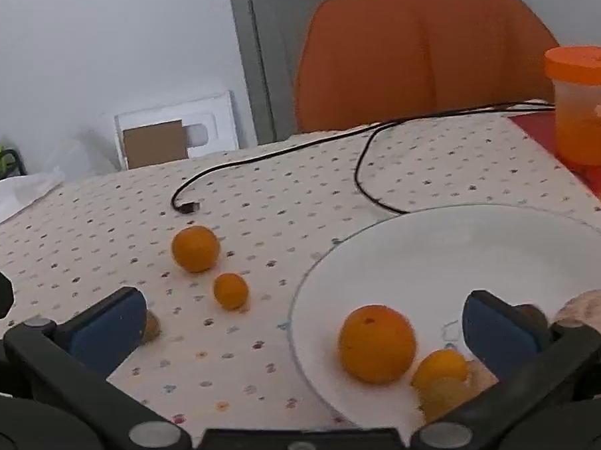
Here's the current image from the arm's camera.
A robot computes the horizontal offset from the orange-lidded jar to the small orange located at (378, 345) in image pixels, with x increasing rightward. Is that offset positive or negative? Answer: negative
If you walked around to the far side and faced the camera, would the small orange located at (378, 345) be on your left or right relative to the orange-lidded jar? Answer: right
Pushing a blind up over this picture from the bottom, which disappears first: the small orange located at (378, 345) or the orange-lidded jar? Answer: the small orange
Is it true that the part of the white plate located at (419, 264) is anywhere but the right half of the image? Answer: no
